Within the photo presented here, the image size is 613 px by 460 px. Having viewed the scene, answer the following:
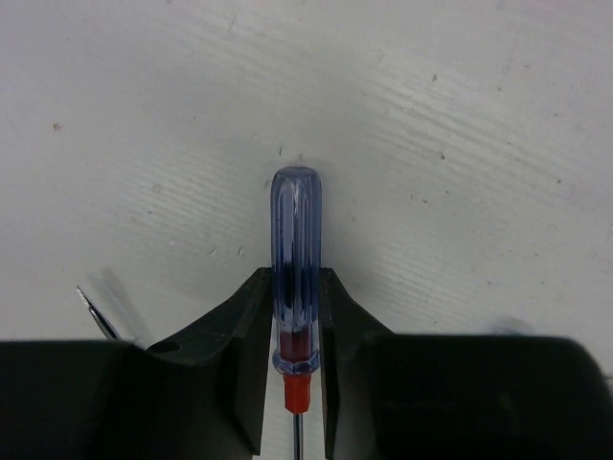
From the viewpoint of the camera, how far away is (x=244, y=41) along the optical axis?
12.8cm

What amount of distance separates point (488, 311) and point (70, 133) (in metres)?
0.18

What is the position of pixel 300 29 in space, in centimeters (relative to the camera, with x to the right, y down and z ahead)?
(-0.3, -7.0, 12.6)

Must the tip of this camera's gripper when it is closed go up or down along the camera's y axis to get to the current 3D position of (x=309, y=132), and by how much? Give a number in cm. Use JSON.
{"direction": "up", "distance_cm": 5.4}

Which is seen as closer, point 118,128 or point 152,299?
point 118,128

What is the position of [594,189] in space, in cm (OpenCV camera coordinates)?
(10.7, -1.7, 13.9)

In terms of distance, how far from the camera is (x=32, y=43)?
13.1cm

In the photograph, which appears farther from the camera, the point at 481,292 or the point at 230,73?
the point at 481,292

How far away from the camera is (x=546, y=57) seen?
4.97 inches

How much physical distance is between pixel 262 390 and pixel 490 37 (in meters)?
0.13

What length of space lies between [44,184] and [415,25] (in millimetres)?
150

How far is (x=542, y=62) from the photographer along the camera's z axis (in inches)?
4.99

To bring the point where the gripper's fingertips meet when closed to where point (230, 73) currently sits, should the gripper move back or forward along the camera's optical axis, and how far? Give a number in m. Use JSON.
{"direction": "back", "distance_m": 0.018}

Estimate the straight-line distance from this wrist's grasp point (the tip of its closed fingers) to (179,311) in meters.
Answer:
0.05

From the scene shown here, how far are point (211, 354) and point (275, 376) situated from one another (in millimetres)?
112

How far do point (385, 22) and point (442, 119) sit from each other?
0.04 metres

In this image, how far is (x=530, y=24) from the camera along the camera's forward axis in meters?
0.12

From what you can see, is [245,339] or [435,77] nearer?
[245,339]

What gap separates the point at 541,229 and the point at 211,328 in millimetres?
129

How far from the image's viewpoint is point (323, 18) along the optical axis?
125mm

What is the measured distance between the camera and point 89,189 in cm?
14.6

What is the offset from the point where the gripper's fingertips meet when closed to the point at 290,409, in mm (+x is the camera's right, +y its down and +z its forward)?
(-2, 57, 8)

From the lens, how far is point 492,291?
0.15 meters

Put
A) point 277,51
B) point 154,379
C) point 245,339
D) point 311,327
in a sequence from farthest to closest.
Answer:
1. point 311,327
2. point 277,51
3. point 245,339
4. point 154,379

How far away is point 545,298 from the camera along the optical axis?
153 mm

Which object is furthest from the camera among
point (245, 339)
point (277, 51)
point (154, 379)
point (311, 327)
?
point (311, 327)

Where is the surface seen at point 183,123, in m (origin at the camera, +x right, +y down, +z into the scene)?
(-0.046, -0.041, 0.137)
